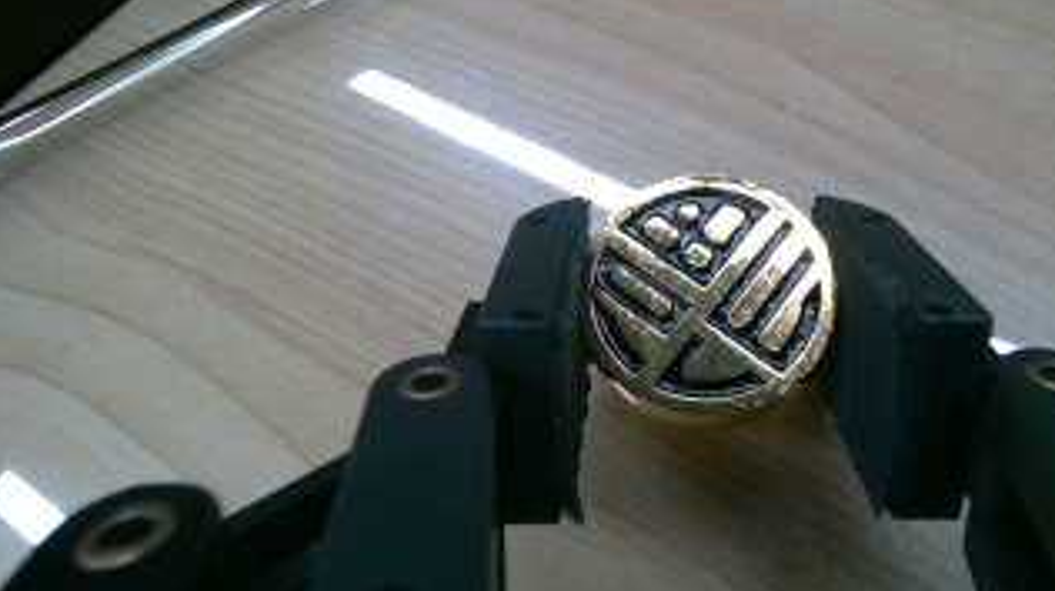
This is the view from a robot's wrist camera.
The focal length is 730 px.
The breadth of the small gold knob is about 0.027 m.
